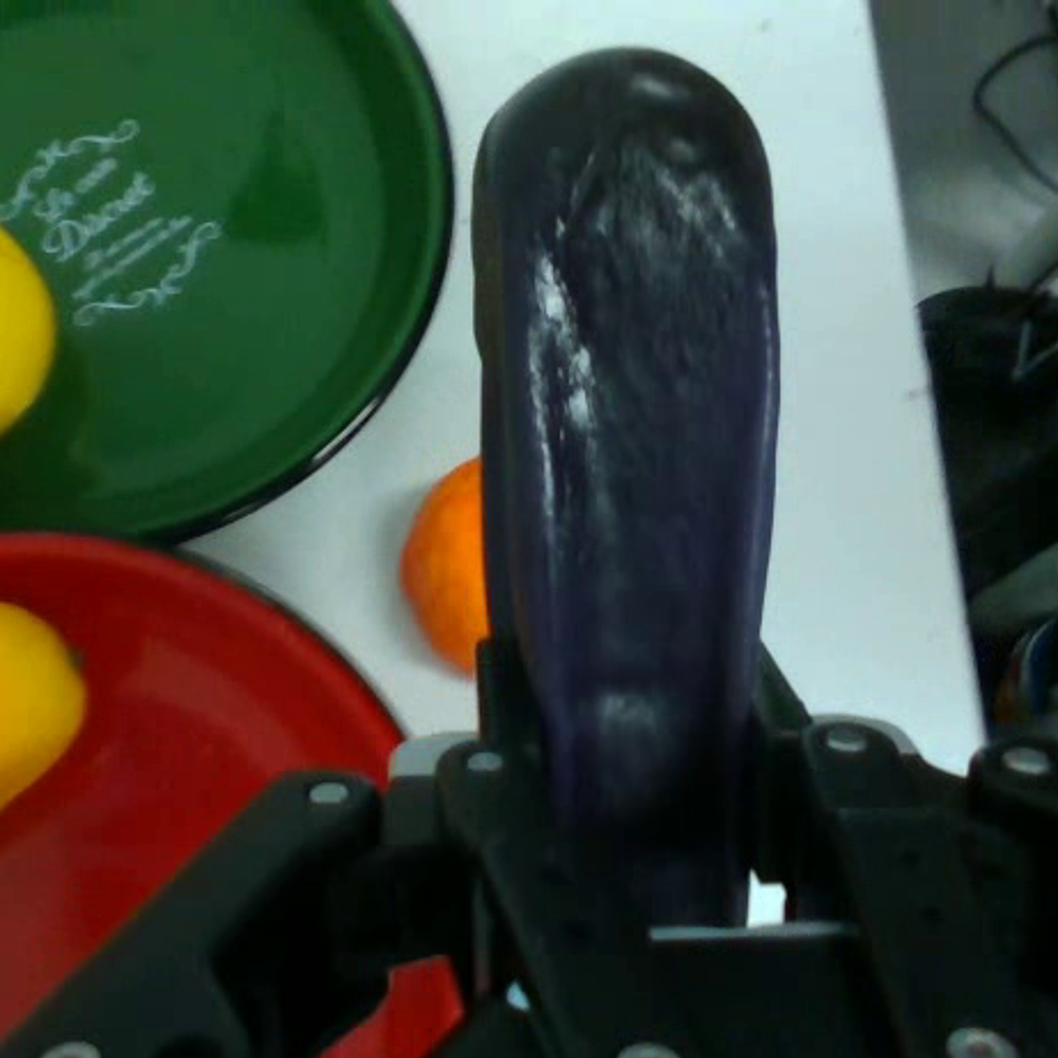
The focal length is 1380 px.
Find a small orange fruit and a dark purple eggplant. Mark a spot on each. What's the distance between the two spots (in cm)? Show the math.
Small orange fruit: at (444, 579), depth ≈ 36.3 cm
Dark purple eggplant: at (620, 219), depth ≈ 15.5 cm
Offset across the image ≈ 4.7 cm
Depth offset = 36.3 − 15.5 = 20.8 cm
Distance = √(offset across the image² + depth offset²) = √(4.7² + 20.8²) = 21.3 cm
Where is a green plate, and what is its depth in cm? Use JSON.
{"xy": [219, 173], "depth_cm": 43.1}
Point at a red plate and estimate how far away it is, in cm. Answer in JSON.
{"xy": [219, 694], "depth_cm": 38.3}
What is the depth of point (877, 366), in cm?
42.2
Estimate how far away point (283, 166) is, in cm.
43.1
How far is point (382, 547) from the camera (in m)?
0.406
